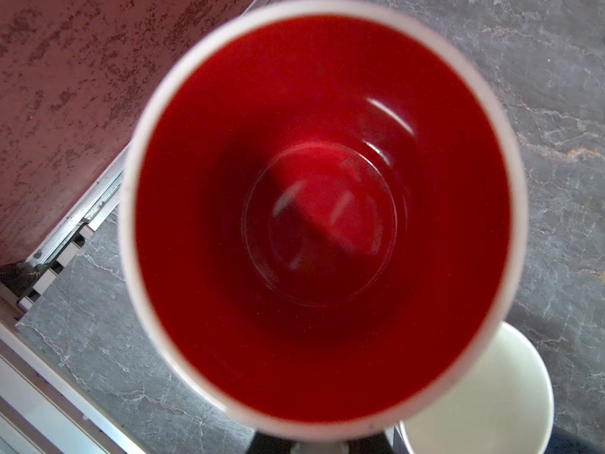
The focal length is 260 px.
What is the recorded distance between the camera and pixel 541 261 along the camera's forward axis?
237 mm

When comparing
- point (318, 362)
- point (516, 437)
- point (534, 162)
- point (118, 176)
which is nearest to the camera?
point (318, 362)

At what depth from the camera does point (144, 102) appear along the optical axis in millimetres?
282

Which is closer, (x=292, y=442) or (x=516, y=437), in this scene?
(x=292, y=442)

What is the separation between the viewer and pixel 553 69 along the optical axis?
0.25 metres

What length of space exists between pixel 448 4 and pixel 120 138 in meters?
0.36

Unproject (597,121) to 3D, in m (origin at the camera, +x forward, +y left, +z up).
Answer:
(0.245, -0.295, 0.098)

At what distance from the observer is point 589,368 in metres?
0.23

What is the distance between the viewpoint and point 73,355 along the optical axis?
23.8 cm

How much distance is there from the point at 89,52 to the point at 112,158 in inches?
4.39

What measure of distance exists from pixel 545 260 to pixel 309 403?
28.6 centimetres

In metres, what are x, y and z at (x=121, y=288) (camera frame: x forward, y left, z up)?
(0.241, 0.155, -0.049)

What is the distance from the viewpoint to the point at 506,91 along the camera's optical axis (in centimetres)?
24.9

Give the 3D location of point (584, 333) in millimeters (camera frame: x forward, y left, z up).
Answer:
(231, -262, -92)

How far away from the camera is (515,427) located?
0.484 ft

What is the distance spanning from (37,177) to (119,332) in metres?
0.14

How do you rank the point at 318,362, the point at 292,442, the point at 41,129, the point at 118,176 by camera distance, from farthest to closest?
the point at 118,176
the point at 41,129
the point at 318,362
the point at 292,442

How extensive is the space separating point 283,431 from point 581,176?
344 mm

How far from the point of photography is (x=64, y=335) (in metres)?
0.24

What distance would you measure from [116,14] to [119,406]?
292mm

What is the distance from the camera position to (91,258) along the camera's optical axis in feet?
0.80

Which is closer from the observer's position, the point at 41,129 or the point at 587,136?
the point at 41,129

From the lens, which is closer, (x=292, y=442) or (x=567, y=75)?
(x=292, y=442)
